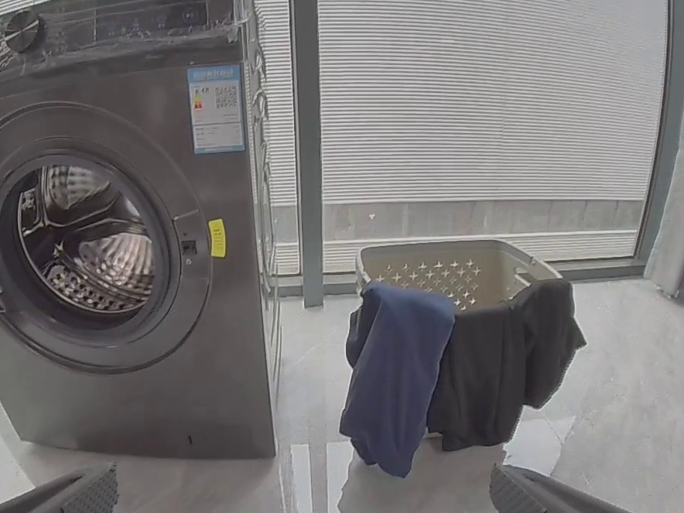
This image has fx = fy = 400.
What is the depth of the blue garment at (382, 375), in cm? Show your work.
True size ≈ 13.9 cm
Opposite edges: (352, 368), (434, 389)
Apparent size = √((434 - 352)² + (389 - 368)²) = 85 px
Depth = focal length · true size / apparent size = 400 · 13.9 / 85 = 65.4 cm
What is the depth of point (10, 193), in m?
0.545
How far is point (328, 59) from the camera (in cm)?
116.8
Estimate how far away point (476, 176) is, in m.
1.330
